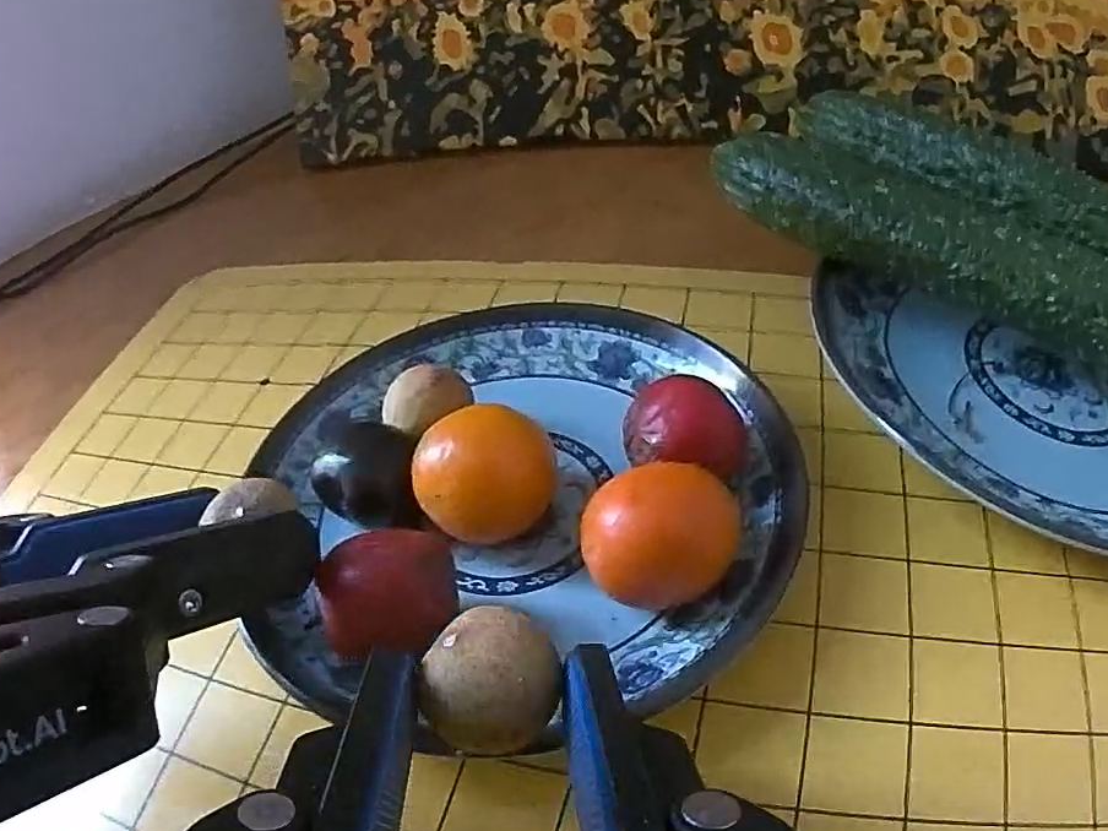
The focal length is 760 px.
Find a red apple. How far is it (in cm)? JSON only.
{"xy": [678, 417], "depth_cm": 16.9}
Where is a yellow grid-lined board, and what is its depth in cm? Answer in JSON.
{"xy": [896, 688], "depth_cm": 14.5}
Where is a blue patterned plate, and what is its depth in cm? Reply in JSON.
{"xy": [569, 367], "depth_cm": 22.9}
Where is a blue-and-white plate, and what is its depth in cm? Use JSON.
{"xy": [1053, 439], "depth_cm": 17.5}
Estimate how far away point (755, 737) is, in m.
0.145
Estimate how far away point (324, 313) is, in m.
0.288
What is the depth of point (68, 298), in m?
0.375
